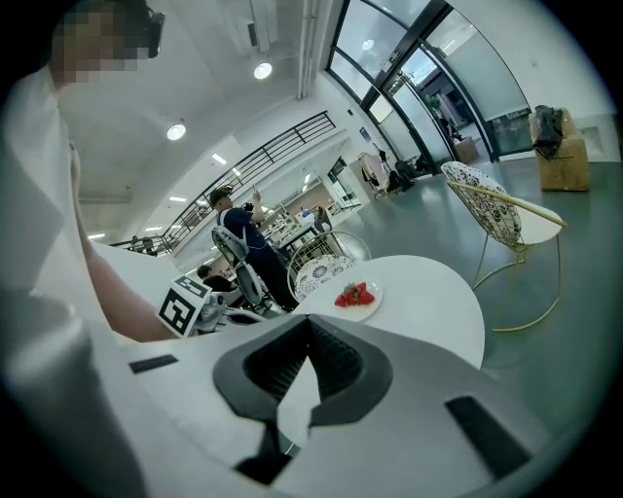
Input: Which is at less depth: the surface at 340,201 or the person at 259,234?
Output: the person at 259,234
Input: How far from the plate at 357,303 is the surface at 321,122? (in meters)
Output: 6.017 m
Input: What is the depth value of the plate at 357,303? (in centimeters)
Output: 32.8 cm
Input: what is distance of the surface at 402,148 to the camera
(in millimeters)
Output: 3189 mm
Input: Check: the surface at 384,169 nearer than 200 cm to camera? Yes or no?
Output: no
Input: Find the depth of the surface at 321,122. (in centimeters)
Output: 428.3 cm
